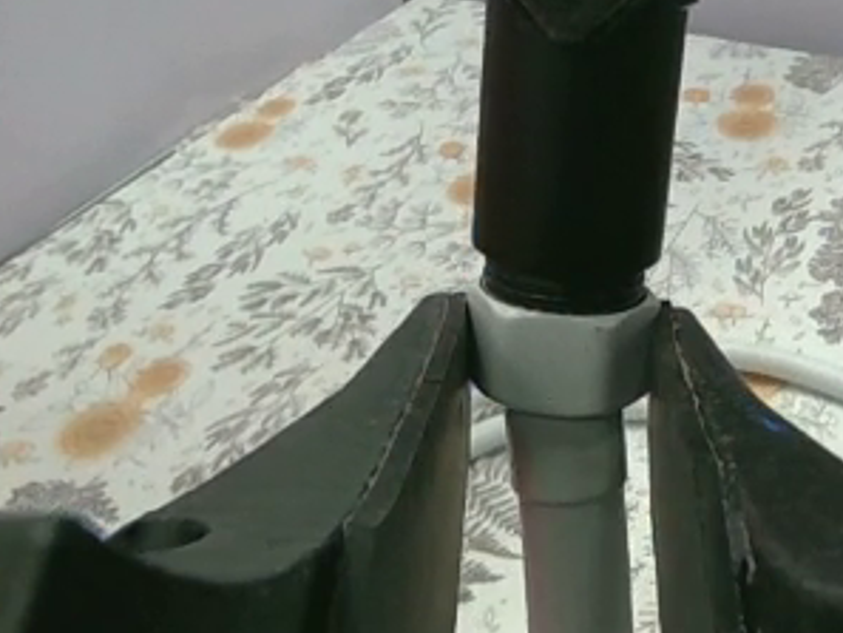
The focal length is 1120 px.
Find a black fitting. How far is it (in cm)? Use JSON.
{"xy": [577, 112], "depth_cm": 13.0}
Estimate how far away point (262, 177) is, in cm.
74.5
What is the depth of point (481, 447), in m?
0.094
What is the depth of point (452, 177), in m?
0.719
